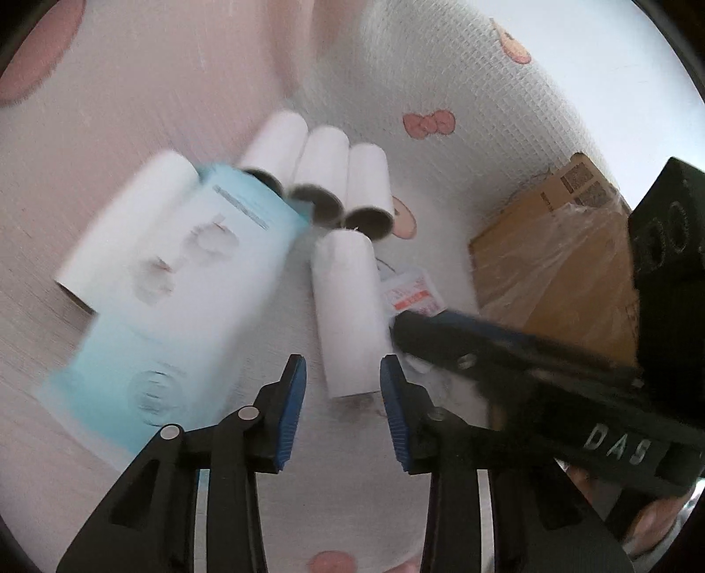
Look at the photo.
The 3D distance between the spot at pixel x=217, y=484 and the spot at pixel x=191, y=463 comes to 0.019 m.
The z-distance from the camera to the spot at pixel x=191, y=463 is 0.058 m.
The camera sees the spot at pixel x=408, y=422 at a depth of 0.075 m.
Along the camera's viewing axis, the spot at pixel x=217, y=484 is 0.047 m out.
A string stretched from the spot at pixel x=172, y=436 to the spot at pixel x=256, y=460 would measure 0.028 m.
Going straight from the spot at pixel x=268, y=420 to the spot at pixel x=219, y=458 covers 0.022 m.
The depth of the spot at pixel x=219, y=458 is 0.056 m.
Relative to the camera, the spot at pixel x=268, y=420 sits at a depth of 0.075 m.
